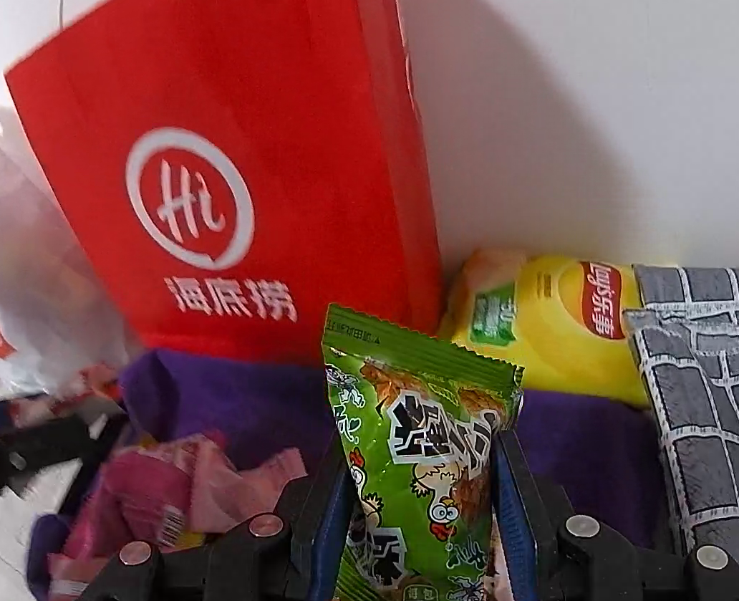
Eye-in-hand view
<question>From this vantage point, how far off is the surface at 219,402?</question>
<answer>29.6 centimeters</answer>
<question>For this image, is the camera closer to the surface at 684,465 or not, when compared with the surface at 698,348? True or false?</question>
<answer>True</answer>
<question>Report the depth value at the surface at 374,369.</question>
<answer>10.1 centimeters</answer>
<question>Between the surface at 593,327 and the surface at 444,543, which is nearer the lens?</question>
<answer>The surface at 444,543</answer>
